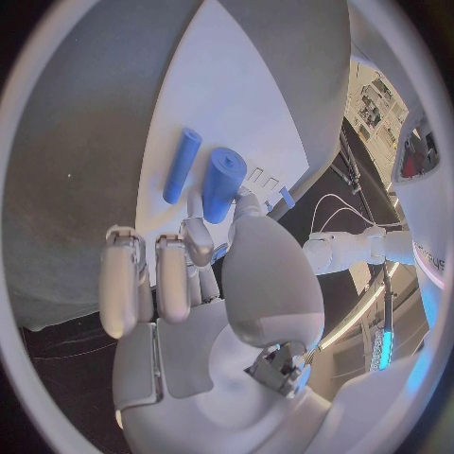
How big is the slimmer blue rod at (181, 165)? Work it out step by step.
True size ≈ 5.0 cm
Opposite edges: (169, 203), (193, 131)
Apparent size = √((193 - 169)² + (203 - 131)²) = 76 px
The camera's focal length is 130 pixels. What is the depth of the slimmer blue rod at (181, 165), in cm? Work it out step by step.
Distance from the camera = focal length × true size / apparent size = 130 × 5.0 / 76 = 8.6 cm
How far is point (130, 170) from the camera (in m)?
0.076
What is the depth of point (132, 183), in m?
0.084
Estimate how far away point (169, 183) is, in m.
0.090
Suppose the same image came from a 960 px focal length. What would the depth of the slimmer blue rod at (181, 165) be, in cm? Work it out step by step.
Distance from the camera = focal length × true size / apparent size = 960 × 5.0 / 76 = 63.2 cm
